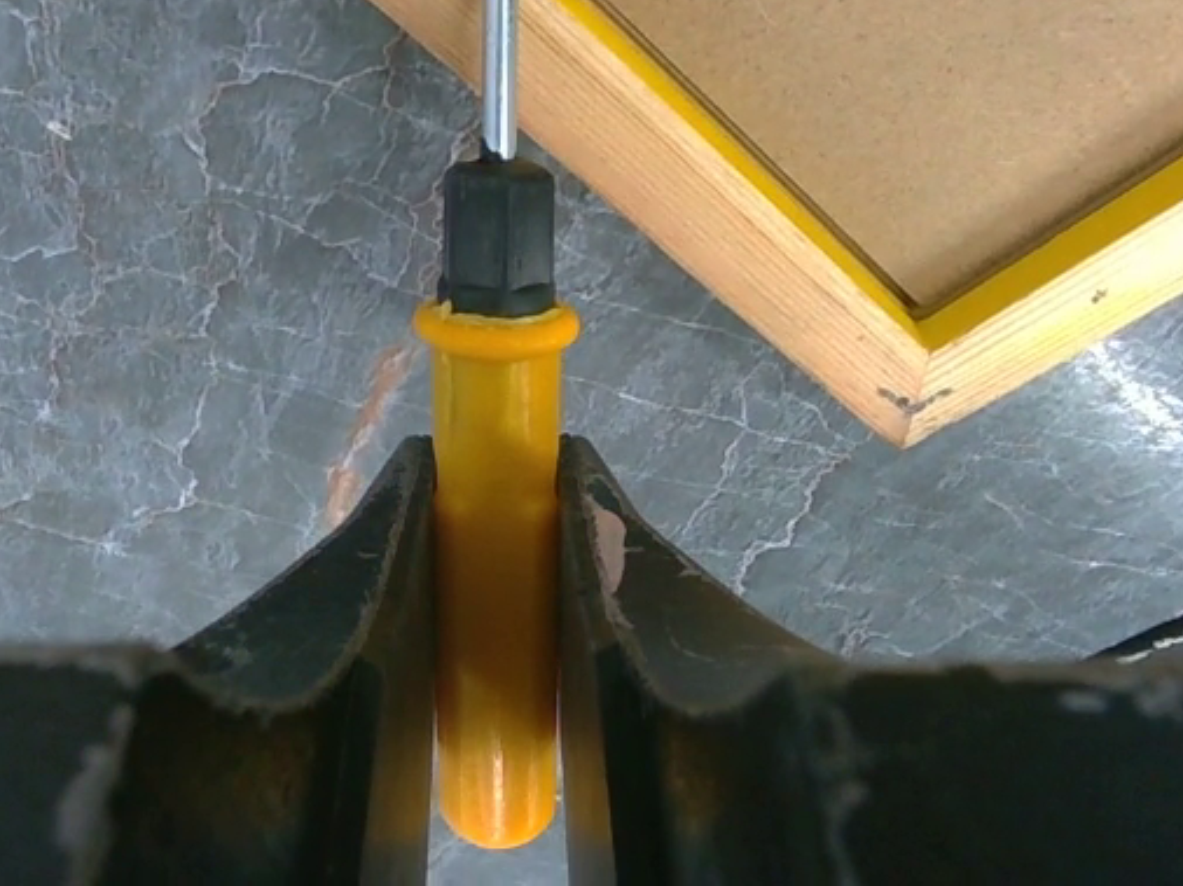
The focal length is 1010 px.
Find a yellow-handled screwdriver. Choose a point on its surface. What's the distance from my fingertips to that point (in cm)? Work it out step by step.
Where the fingertips would meet: at (498, 454), depth ≈ 14.9 cm
Yellow-handled screwdriver: at (499, 330), depth ≈ 11.4 cm
Ahead = object depth − fingertip depth = 11.4 − 14.9 = -3.5 cm
Right of the fingertips ≈ 0.1 cm
Down from the fingertips ≈ -1.8 cm
Distance = √(ahead² + right² + down²) = √((-3.5)² + 0.1² + (-1.8)²) = 3.9 cm
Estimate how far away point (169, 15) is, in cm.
13.8
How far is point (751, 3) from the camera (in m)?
0.123
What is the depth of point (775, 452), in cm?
18.7
